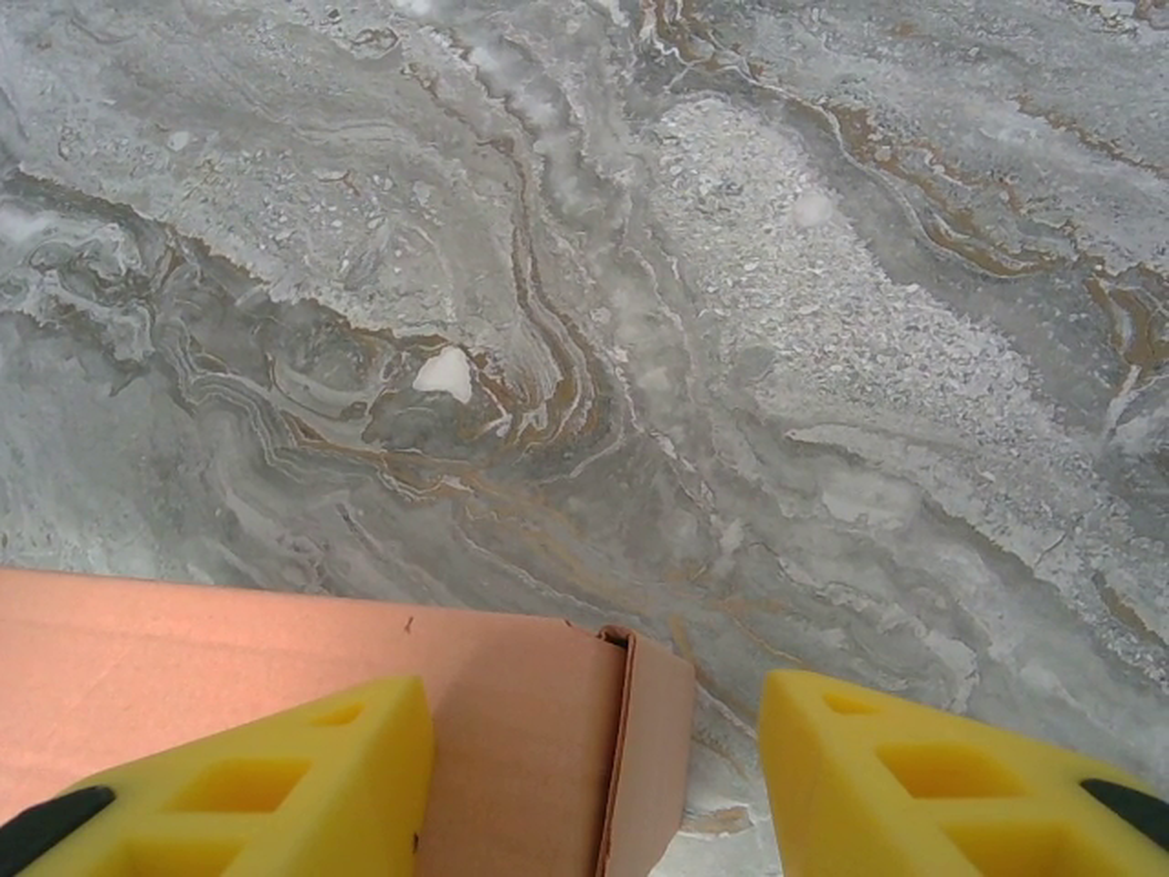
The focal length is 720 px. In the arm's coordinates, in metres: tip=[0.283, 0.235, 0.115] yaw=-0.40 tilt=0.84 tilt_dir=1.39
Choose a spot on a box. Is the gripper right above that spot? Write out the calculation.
Box: at (561, 722)
Going straight down, the gripper lands at: (595, 709)
Gap right in the image: about -0.004 m
Gap up in the image: about -0.002 m
Image right, in the arm's axes = (cos(yaw), sin(yaw)) = (cos(-0.40), sin(-0.40)) = (0.921, -0.389)
Image up, in the arm's axes = (-sin(yaw), cos(yaw)) = (0.389, 0.921)
Move = gap right * image right + gap up * image up = -0.004 * (0.921, -0.389) + (-0.002) * (0.389, 0.921) = (-0.004, 0.000) m
Goal = tip + move = (0.283, 0.235) + (-0.004, 0.000) = (0.279, 0.235) m
Distance to move = sqrt((-0.004)^2 + 0.000^2) = 0.004 m
Lined up (within 0.02 m)? 0.004 < 0.02, so yes
